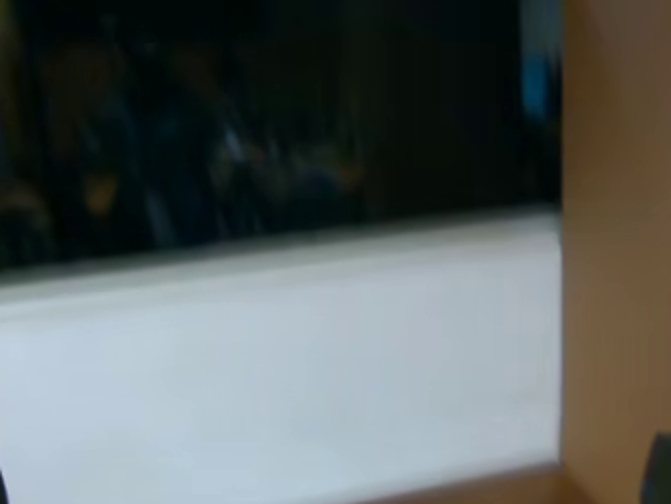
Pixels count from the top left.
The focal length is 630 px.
Can you tell how far the spot at [255, 88] is from the camera, in millimetres? Number only.
Answer:
785
depth from camera for the spot at [351, 322]
(Unit: millimetres) Number only.
Answer:
826
For this photo, is the spot at [465, 131] or the spot at [78, 32] closer to the camera?
Answer:
spot at [78, 32]
